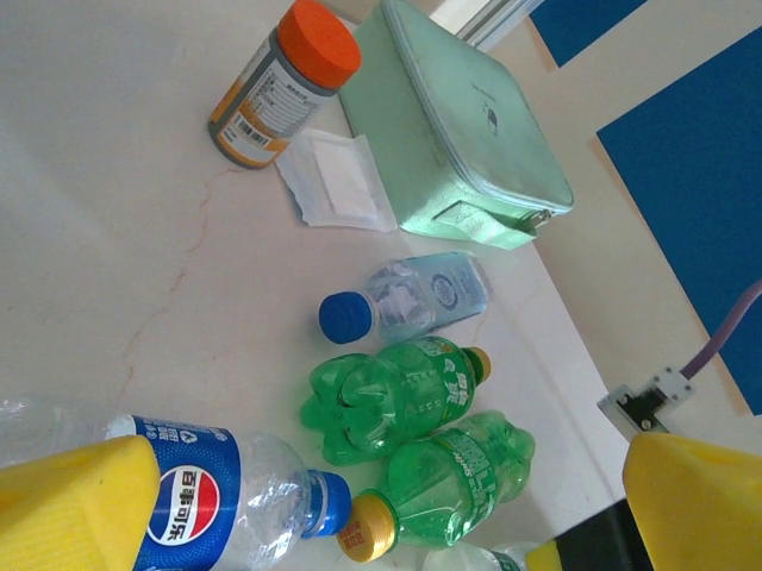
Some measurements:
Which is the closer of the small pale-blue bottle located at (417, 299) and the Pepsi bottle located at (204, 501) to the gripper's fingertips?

Pepsi bottle

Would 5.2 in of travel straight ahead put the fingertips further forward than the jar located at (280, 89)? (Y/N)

N

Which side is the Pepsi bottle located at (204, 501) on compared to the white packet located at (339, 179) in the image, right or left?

left

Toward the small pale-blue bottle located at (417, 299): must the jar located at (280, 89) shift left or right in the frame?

right

